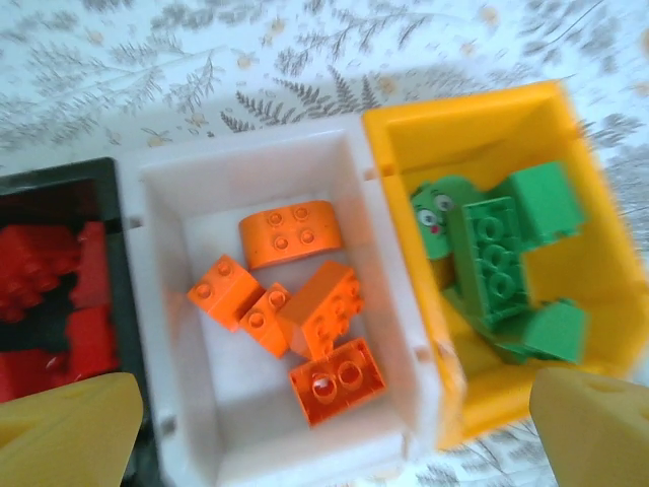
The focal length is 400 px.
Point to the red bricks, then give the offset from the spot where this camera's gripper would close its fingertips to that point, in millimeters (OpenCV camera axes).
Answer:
[51, 265], offset (-146, -23, 109)

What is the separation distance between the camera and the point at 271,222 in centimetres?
23.9

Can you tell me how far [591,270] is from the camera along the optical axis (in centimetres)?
21.9

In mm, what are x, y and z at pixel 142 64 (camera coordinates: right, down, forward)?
(-135, -130, 284)

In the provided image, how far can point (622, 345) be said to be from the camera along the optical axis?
0.208 meters

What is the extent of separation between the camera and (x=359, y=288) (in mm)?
237

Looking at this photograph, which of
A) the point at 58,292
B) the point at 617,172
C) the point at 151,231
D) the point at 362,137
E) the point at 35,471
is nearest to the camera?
the point at 35,471

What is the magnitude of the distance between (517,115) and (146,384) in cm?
23.8

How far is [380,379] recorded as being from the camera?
8.81 inches

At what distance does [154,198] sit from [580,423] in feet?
0.617

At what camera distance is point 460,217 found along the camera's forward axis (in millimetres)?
218

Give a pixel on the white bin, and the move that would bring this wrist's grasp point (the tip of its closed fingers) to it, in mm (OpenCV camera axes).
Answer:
(192, 232), offset (-89, -42, 160)

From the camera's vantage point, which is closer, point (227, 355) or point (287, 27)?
point (227, 355)

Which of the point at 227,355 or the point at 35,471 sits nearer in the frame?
the point at 35,471

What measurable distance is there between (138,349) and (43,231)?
0.093 meters

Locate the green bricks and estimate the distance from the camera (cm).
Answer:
(492,254), 22.1 cm

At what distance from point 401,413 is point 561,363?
0.307ft

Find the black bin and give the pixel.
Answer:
[60,175]

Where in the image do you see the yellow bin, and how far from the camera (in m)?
[456, 132], 0.229 m

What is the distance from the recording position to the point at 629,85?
0.325 metres

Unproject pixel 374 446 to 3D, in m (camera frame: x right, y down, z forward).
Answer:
(0.023, 0.101, 0.196)

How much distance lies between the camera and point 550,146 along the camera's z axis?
228 mm
